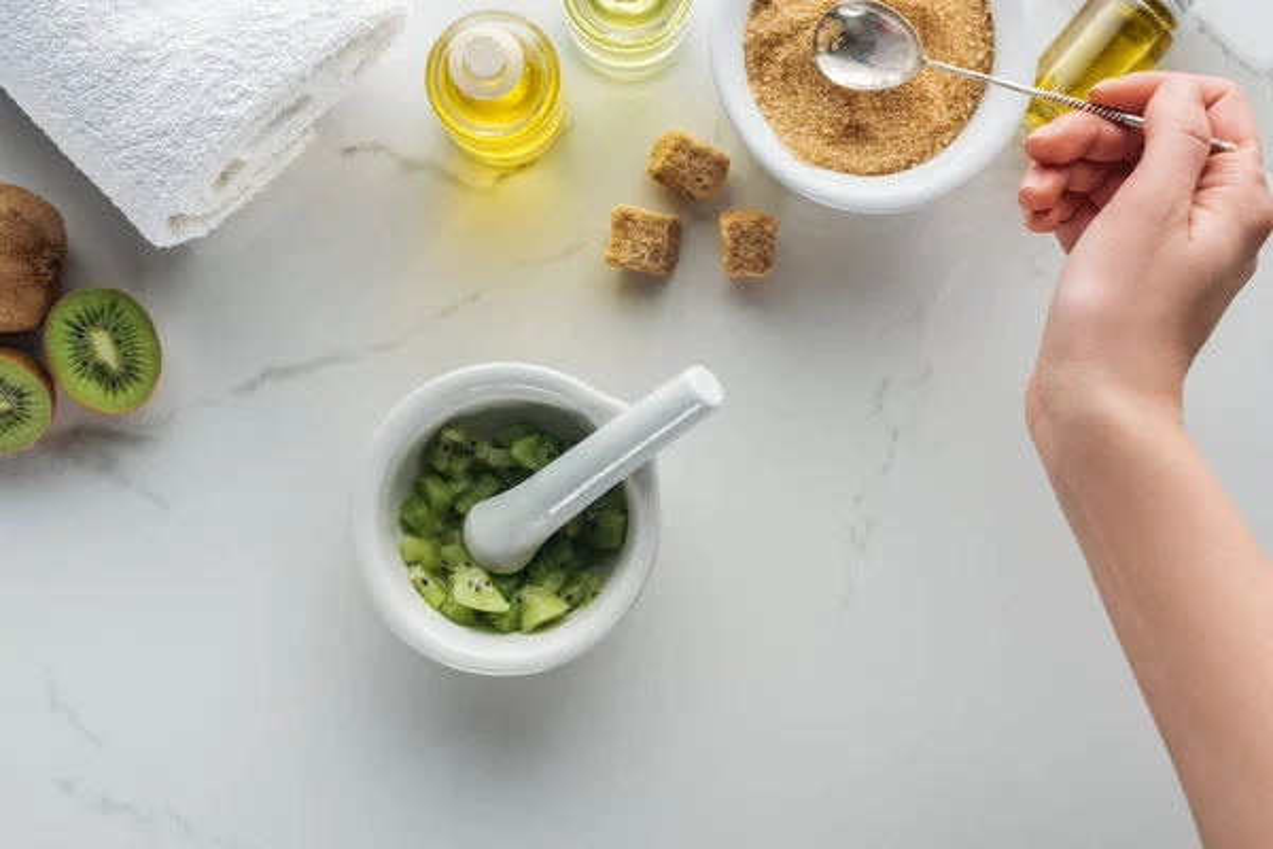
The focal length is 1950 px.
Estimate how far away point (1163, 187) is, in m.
0.636
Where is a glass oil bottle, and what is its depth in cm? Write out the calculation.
Pixel: (497, 88)
Edge pixels: (467, 15), (529, 162)
Size in the image = sqrt((529 - 467)^2 + (162 - 15)^2) = 160 px
True size: about 5.9 cm
Distance = focal length * true size / size in the image = 1950 * 5.9 / 160 = 71.9 cm
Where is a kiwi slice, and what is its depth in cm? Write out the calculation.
Pixel: (102, 351)
Edge pixels: (68, 296), (138, 406)
Size in the image = sqrt((138 - 68)^2 + (406 - 296)^2) = 130 px
True size: about 4.9 cm
Distance = focal length * true size / size in the image = 1950 * 4.9 / 130 = 73.5 cm
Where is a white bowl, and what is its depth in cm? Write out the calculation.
Pixel: (399, 482)
Edge pixels: (459, 370), (527, 673)
Size in the image = sqrt((527 - 459)^2 + (673 - 370)^2) = 311 px
True size: about 10.9 cm
Distance = focal length * true size / size in the image = 1950 * 10.9 / 311 = 68.3 cm
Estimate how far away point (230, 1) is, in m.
0.677
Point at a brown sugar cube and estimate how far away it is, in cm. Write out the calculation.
Pixel: (643, 240)
Edge pixels: (612, 232), (679, 253)
Size in the image = sqrt((679 - 612)^2 + (253 - 232)^2) = 70 px
True size: about 2.7 cm
Distance = focal length * true size / size in the image = 1950 * 2.7 / 70 = 75.2 cm
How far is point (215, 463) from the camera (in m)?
0.755
